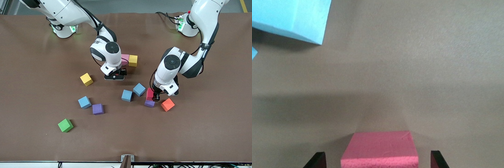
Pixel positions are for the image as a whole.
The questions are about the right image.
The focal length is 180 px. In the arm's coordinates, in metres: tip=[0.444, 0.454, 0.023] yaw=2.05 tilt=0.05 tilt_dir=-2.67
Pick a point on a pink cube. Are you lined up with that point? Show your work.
Pink cube: at (380, 167)
Going straight down, the gripper lands at: (378, 154)
Gap right in the image ≈ 0.004 m
Gap up in the image ≈ 0.005 m (as if seen from straight overhead; perspective puts the point's pixel below the landing spot)
Image right, in the arm's axes = (cos(yaw), sin(yaw)) = (cos(2.05), sin(2.05)) = (-0.461, 0.887)
Image up, in the arm's axes = (-sin(yaw), cos(yaw)) = (-0.887, -0.461)
Move = gap right × image right + gap up × image up = 0.004 × (-0.461, 0.887) + 0.005 × (-0.887, -0.461) = (-0.006, 0.001) m
Goal = tip + move = (0.444, 0.454) + (-0.006, 0.001) = (0.438, 0.455) m
Distance to move = √((-0.006)² + 0.001²) = 0.006 m
Lined up (within 0.02 m)? 0.006 < 0.02, so yes
